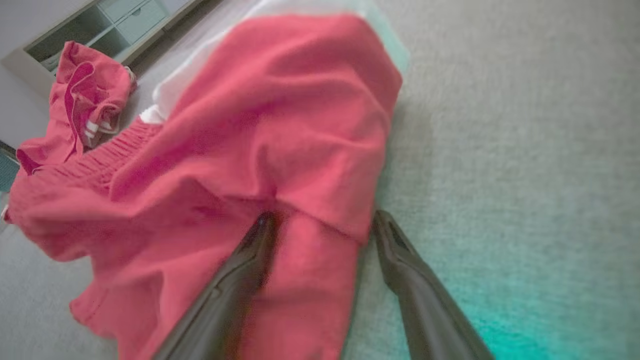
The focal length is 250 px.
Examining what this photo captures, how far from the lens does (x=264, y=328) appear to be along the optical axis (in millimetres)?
83

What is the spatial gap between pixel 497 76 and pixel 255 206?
0.134m

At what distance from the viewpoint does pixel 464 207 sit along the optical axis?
0.309ft

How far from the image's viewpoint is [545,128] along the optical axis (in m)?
0.098

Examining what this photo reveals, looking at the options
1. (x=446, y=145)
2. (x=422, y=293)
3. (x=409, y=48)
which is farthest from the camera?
(x=409, y=48)

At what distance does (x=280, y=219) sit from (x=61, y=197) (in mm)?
87

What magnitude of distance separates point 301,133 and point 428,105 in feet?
0.262

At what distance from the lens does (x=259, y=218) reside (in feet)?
0.317

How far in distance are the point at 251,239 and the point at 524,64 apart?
15.5 cm

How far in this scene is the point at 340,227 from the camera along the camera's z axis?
0.082 metres

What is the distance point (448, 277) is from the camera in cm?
8.5

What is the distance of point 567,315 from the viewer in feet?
0.224

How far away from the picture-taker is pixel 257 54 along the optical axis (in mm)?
88

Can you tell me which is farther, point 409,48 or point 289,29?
point 409,48

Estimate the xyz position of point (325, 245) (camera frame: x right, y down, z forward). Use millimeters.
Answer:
(2, 15, 83)

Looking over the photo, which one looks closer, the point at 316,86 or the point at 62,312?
the point at 316,86

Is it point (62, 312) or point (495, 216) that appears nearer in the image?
point (495, 216)

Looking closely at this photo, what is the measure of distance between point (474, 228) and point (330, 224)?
0.054m

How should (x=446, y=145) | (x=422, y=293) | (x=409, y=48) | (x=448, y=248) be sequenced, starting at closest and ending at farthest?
(x=422, y=293)
(x=448, y=248)
(x=446, y=145)
(x=409, y=48)

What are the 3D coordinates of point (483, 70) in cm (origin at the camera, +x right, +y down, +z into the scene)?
(8.6, -6.8, 12.6)

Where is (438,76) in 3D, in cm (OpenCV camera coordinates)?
(6.6, -6.9, 13.6)

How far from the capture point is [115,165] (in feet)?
0.363

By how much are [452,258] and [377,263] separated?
0.088ft
